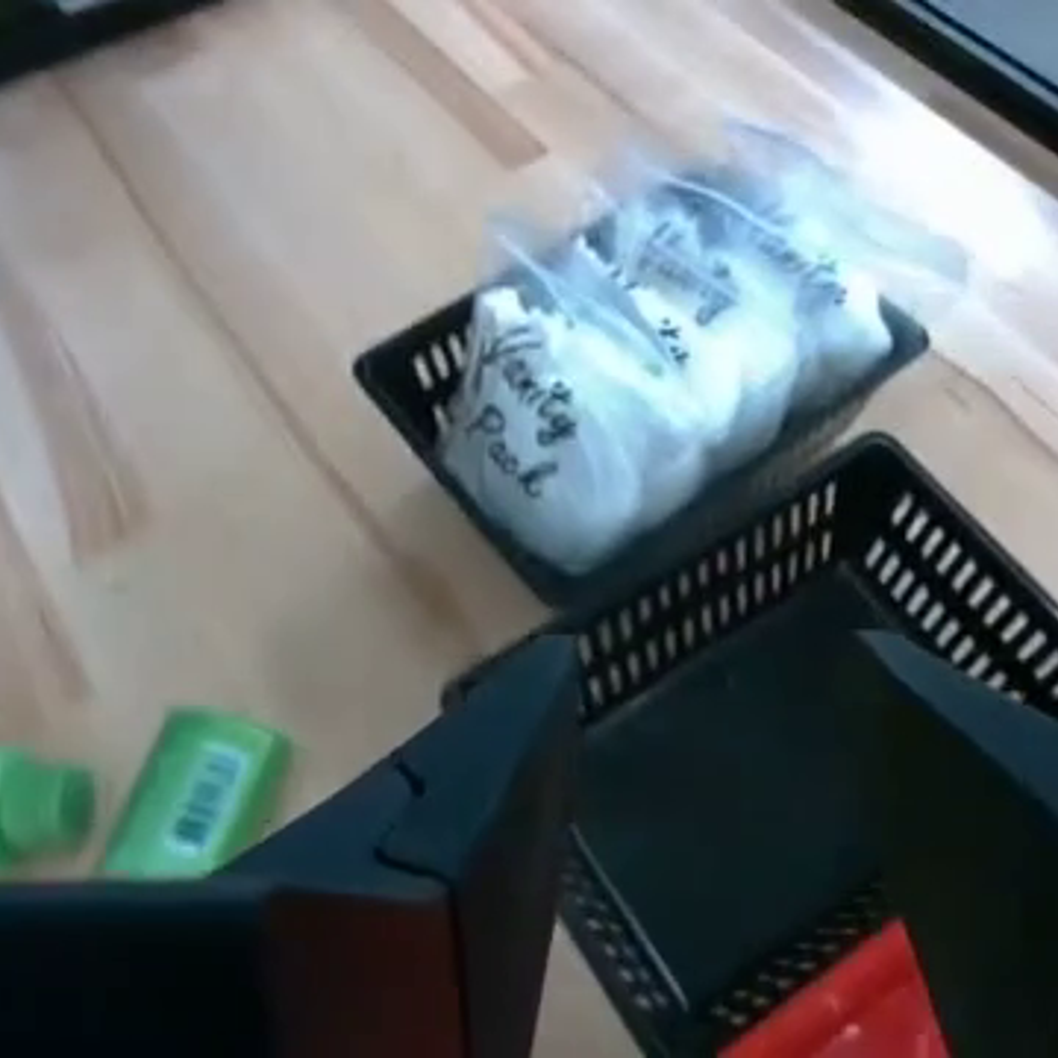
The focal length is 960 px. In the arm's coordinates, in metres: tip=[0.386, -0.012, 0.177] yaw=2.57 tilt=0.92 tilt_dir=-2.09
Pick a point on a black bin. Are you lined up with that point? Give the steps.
Black bin: pixel (721, 897)
Where the gripper would land if lowered straight down: (720, 941)
Offset right in the image ≈ 0.001 m
Offset up in the image ≈ 0.011 m
Image right, in the arm's axes = (cos(yaw), sin(yaw)) = (cos(2.57), sin(2.57)) = (-0.841, 0.541)
Image up, in the arm's axes = (-sin(yaw), cos(yaw)) = (-0.541, -0.841)
Move = offset right × image right + offset up × image up = 0.001 × (-0.841, 0.541) + 0.011 × (-0.541, -0.841) = (-0.007, -0.009) m
Goal = tip + move = (0.386, -0.012) + (-0.007, -0.009) = (0.379, -0.021) m
Distance to move = √((-0.007)² + (-0.009)²) = 0.011 m
Lined up (within 0.02 m)? 0.011 < 0.02, so yes
